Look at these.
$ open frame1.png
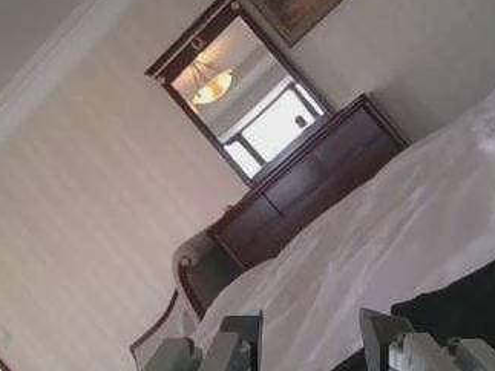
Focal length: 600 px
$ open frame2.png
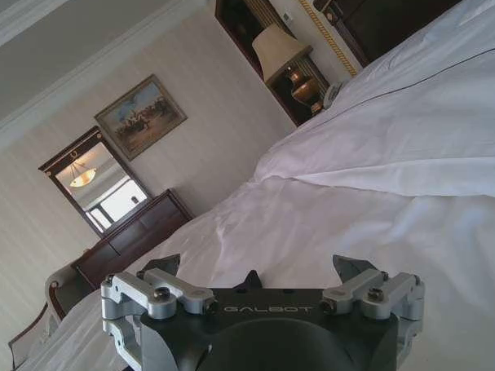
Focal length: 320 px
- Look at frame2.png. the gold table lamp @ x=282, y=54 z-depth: 7.4 feet.
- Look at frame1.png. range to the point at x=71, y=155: 13.4 feet.
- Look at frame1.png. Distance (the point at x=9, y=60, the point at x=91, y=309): 5.7 feet.
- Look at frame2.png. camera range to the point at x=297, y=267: 1.2 feet.
